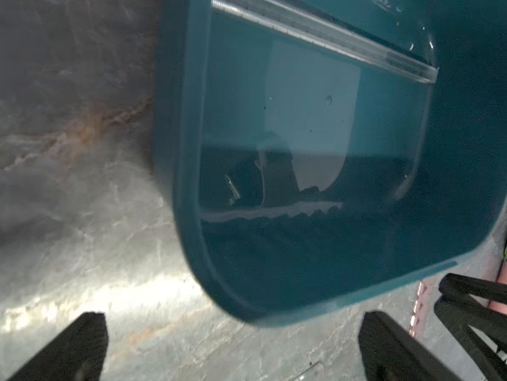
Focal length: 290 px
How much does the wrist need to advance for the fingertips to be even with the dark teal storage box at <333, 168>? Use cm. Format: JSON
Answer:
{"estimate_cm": 11}
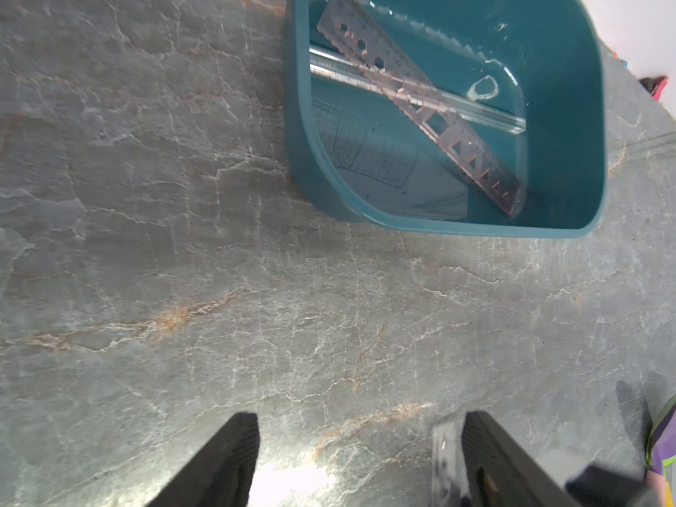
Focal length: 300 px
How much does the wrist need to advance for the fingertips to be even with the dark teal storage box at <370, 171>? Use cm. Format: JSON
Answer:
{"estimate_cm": 14}
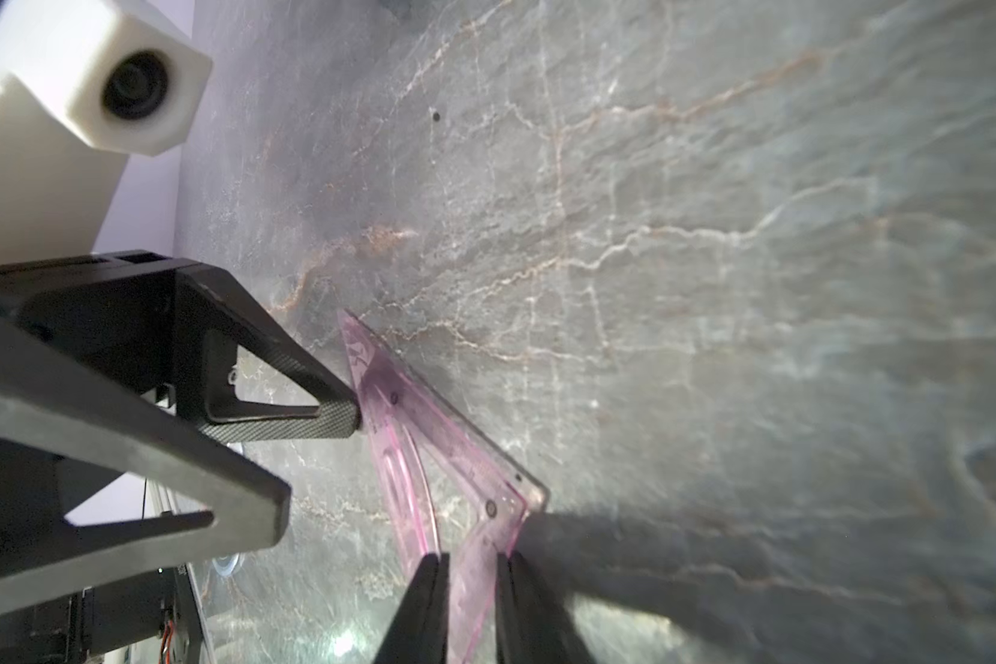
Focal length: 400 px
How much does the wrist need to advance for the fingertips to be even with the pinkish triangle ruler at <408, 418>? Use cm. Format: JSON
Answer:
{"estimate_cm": 5}
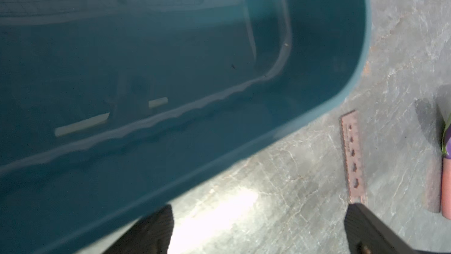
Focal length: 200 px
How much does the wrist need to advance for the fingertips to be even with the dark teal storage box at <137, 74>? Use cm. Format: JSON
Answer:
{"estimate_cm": 5}
